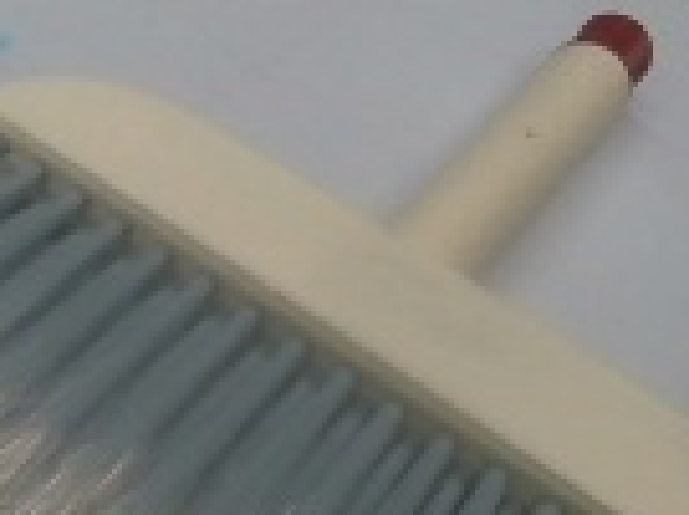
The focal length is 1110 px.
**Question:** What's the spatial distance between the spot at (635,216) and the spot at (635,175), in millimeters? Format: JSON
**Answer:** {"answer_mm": 19}

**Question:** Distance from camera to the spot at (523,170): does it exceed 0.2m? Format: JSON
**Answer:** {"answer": true}

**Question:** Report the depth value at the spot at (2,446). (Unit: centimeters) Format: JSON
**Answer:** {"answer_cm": 16.2}

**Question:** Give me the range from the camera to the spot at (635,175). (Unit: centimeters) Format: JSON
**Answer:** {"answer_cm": 29.9}

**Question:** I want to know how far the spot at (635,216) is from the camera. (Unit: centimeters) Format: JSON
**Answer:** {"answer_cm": 28.4}

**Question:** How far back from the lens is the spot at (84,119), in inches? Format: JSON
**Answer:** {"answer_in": 8.0}

